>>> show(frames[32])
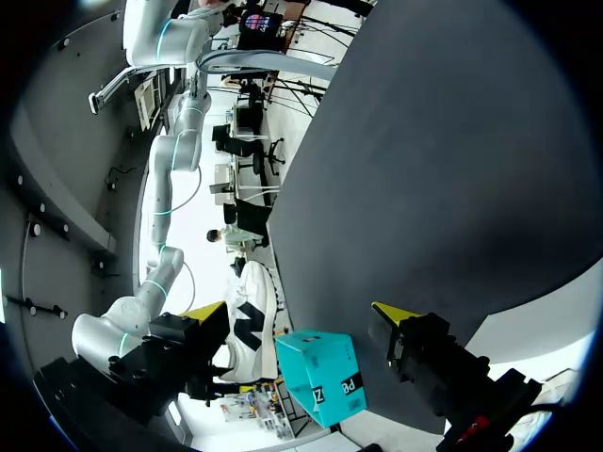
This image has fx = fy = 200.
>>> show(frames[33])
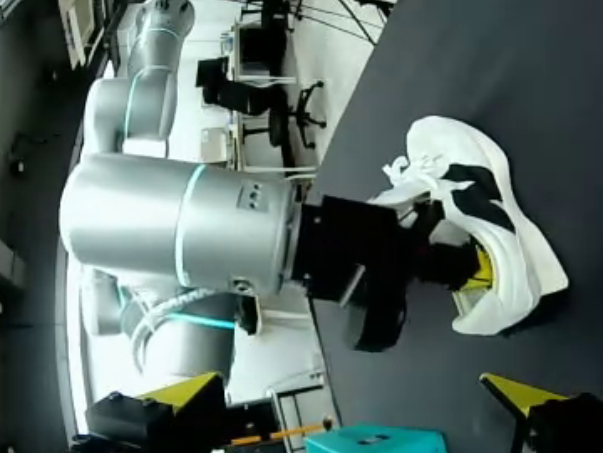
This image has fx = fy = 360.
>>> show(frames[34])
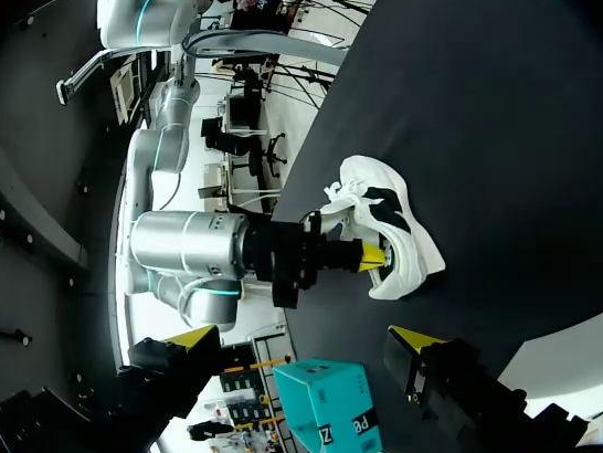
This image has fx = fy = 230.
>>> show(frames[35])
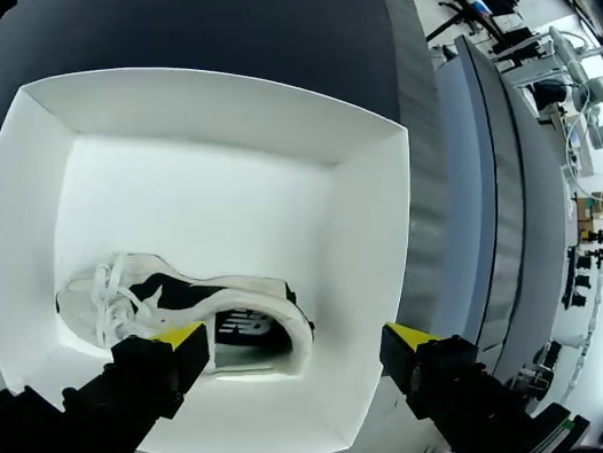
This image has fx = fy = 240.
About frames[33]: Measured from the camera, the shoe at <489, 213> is 304 millimetres away.
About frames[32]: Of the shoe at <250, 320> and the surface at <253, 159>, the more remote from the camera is the surface at <253, 159>.
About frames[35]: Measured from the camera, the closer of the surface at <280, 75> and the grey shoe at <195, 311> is the grey shoe at <195, 311>.
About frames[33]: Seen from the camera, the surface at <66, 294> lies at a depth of 2650 millimetres.
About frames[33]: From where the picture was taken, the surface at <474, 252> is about 289 millimetres away.
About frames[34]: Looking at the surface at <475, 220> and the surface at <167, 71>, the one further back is the surface at <167, 71>.
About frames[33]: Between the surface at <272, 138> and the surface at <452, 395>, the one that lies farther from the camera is the surface at <272, 138>.
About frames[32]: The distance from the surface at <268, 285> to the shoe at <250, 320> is 86 millimetres.
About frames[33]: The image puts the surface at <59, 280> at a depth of 2681 millimetres.
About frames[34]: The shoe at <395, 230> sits 311 millimetres from the camera.
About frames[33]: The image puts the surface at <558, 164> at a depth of 274 millimetres.
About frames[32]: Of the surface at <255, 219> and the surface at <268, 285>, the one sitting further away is the surface at <255, 219>.
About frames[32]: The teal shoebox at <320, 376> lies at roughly 434 millimetres from the camera.
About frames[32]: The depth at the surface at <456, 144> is 211 millimetres.
